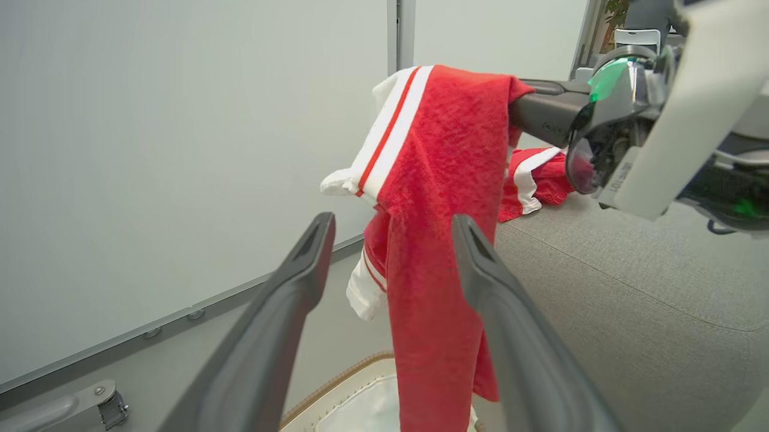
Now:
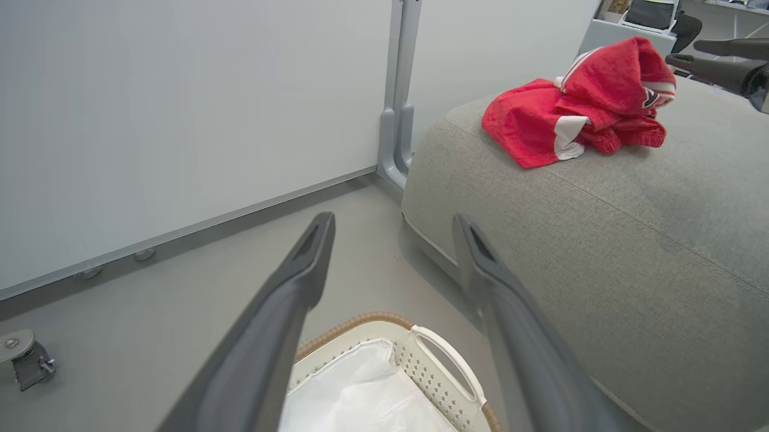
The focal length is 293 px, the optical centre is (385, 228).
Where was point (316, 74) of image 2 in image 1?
[331, 159]
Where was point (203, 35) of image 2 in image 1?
[247, 144]
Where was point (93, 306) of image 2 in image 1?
[158, 357]
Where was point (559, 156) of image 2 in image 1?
[522, 210]
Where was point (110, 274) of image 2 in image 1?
[170, 330]
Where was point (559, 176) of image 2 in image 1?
[521, 230]
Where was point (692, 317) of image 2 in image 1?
[634, 337]
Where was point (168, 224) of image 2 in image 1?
[218, 285]
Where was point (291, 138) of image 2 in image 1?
[314, 209]
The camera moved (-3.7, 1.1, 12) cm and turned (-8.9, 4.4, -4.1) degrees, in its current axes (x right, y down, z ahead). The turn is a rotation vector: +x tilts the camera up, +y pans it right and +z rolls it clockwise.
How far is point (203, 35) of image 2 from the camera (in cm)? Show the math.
Same point in image 1: (247, 144)
Lens distortion: too large to triangulate
Depth: about 44.7 cm
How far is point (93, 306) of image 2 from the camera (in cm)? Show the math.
Same point in image 1: (158, 357)
Lens distortion: too large to triangulate
Depth: about 52.1 cm
